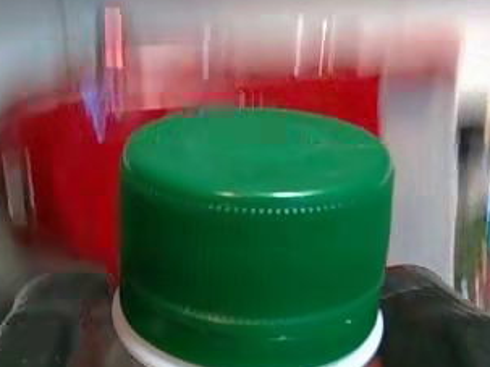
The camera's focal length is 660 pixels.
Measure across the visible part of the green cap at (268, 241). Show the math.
True size ≈ 2.9 cm
Opposite edges: (122, 239), (389, 244)
Size in pixels = √((389 − 122)² + (244 − 239)²) = 267 px
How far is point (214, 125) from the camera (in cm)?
8.0
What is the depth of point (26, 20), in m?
0.476
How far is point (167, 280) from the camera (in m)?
0.068
